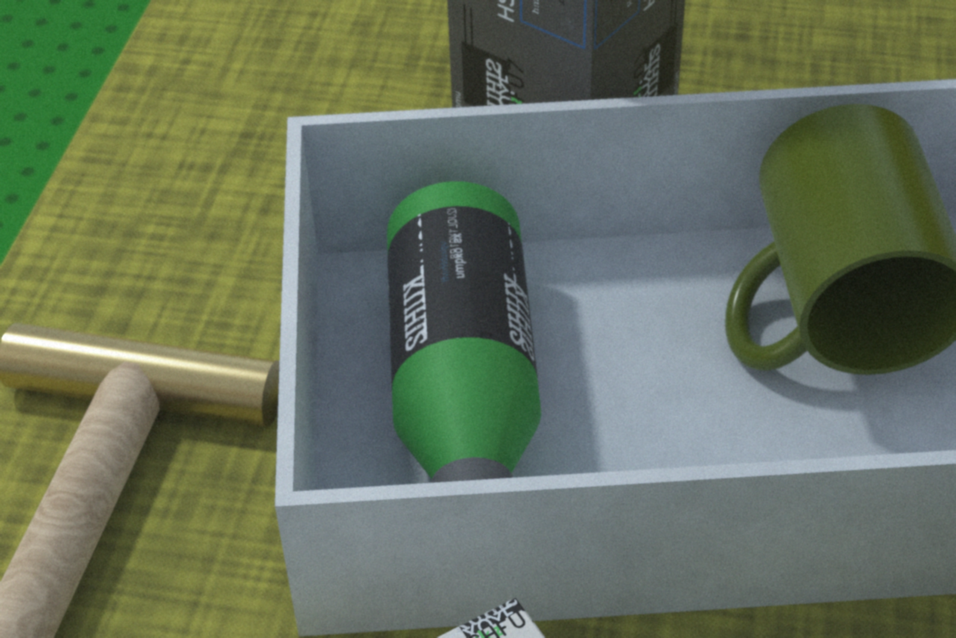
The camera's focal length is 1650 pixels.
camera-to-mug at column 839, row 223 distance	60.8 cm.
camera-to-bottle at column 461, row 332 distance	60.7 cm.
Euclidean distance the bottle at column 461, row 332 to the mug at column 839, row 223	14.6 cm.
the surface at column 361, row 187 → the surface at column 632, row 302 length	12.4 cm.
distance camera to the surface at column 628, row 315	68.8 cm.
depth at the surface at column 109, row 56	226.1 cm.
